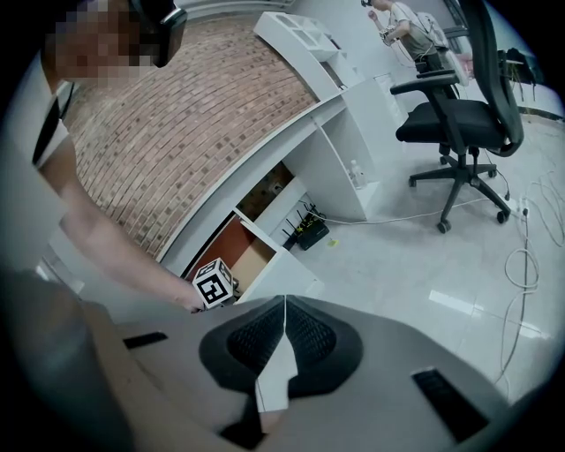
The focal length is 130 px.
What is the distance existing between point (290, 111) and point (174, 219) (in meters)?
1.326

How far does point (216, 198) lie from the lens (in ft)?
1.255

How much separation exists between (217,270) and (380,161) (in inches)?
63.64

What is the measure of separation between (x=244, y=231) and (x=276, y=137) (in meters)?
0.372

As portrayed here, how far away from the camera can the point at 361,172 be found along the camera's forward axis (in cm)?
84.8

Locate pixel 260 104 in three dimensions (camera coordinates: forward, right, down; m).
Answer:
(0.879, -0.198, -1.039)

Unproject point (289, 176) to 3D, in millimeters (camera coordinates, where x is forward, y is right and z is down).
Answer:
(1113, 42, -449)

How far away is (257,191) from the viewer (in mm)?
1007

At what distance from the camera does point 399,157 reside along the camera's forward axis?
3.145ft

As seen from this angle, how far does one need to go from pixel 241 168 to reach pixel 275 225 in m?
0.630

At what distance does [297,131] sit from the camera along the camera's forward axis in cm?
47.9

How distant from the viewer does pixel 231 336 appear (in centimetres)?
5.0

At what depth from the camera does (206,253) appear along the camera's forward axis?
0.416 m

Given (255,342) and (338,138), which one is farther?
(338,138)

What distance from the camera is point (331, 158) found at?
0.629m

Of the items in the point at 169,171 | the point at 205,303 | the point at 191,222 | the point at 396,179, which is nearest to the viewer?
the point at 205,303

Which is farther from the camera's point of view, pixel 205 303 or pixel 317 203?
pixel 317 203

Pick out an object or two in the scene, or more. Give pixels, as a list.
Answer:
- black office chair (458, 116)
